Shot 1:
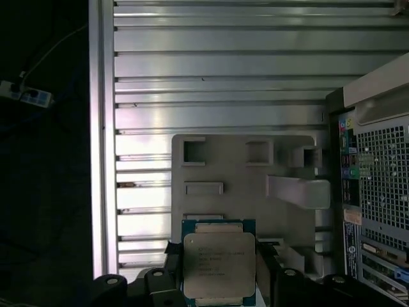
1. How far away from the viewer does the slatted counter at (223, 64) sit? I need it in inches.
15.4 inches.
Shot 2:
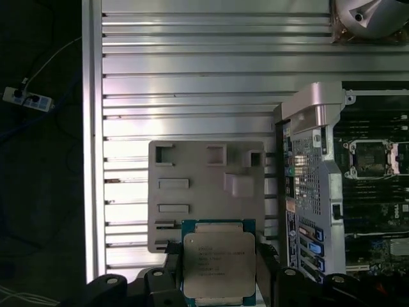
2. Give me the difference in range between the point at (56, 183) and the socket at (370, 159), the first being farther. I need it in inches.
30.8 inches.
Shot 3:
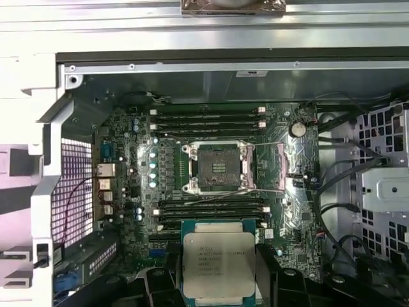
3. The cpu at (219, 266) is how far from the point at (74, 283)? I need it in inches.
6.6 inches.
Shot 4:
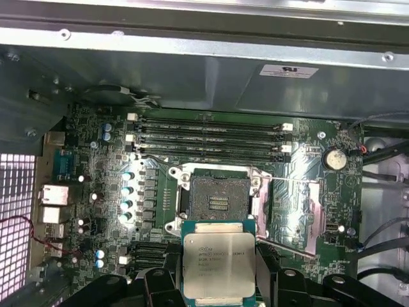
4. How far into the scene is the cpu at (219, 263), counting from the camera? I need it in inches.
5.9 inches.
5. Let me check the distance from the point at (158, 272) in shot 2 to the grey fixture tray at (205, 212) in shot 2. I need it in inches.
14.2 inches.
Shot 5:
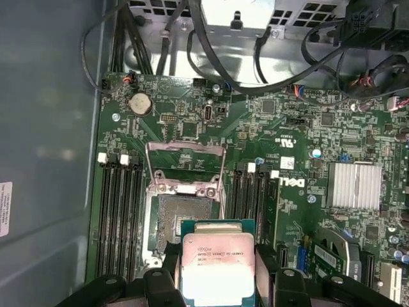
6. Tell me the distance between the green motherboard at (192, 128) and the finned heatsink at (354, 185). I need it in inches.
6.4 inches.
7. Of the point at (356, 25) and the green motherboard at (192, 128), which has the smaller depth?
The point at (356, 25).
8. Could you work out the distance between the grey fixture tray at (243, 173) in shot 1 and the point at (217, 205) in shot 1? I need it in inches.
2.4 inches.
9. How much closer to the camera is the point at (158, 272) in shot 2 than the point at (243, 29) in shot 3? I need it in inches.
10.7 inches.
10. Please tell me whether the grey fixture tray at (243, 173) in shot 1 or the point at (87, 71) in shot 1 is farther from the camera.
The point at (87, 71) in shot 1.
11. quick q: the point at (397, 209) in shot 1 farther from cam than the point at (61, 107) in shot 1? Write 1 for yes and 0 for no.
0
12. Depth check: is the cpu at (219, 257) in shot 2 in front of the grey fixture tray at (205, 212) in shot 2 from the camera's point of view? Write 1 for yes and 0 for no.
1
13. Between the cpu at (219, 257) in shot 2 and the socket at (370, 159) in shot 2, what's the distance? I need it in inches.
17.8 inches.
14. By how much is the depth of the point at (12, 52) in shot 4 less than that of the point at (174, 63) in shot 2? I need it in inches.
13.6 inches.
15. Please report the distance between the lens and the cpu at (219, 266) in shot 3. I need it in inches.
5.9 inches.
